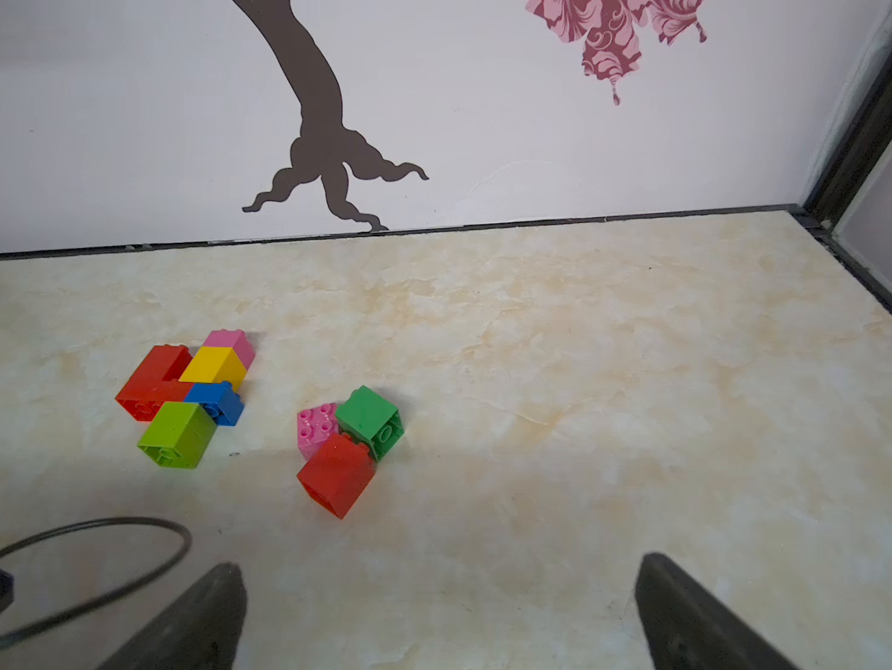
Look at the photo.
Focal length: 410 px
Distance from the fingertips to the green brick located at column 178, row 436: 29.7 cm.
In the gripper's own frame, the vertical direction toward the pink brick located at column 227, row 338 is down.
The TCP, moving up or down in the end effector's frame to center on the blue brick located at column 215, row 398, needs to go 9.5 cm down.
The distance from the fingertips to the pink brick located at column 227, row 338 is 35.8 cm.
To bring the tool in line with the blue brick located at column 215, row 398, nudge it left.
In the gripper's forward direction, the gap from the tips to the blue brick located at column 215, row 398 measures 22.0 cm.
